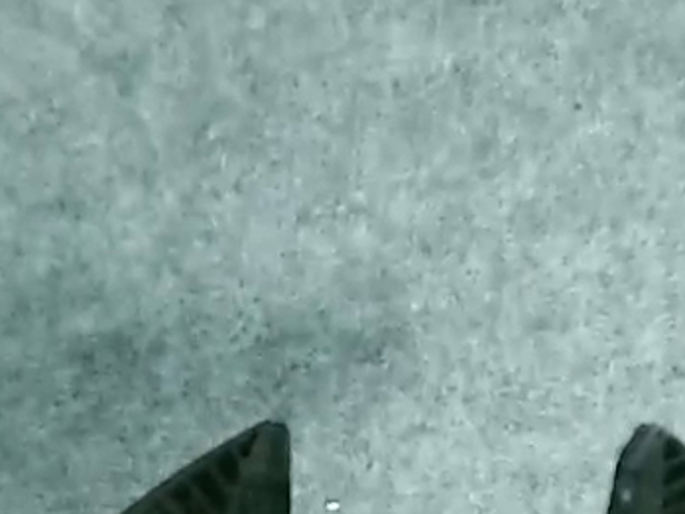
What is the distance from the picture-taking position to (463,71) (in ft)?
0.522

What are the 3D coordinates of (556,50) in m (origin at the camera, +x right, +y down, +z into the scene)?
(0.038, -0.037, 0.159)

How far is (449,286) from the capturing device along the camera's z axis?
0.532ft

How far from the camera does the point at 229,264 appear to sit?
0.526ft

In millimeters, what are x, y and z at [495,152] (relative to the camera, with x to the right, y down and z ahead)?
(28, -19, 160)

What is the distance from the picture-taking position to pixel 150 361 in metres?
0.162

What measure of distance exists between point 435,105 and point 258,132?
32mm

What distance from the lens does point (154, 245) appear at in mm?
160

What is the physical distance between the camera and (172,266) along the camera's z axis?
160 millimetres

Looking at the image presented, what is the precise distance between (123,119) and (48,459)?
6.4 cm

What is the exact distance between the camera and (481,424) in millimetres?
165

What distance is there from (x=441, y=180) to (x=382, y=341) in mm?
31

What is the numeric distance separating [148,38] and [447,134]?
55mm

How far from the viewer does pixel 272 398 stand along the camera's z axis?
0.163 meters

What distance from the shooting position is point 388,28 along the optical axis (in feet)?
0.520

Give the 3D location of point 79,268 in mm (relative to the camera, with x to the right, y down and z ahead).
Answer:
(-47, 2, 160)

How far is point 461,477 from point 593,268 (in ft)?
0.151

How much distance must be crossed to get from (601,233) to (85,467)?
0.104 m
